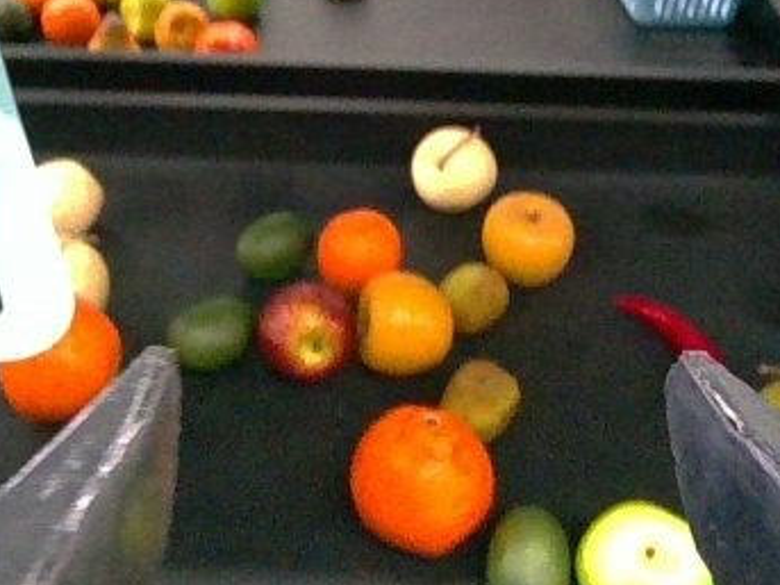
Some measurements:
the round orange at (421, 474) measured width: 4 inches
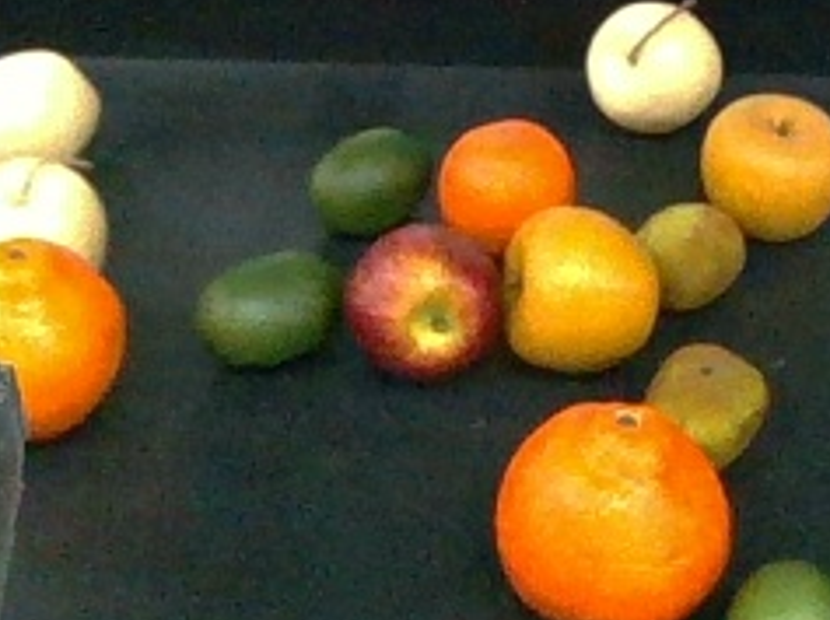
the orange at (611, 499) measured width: 4 inches
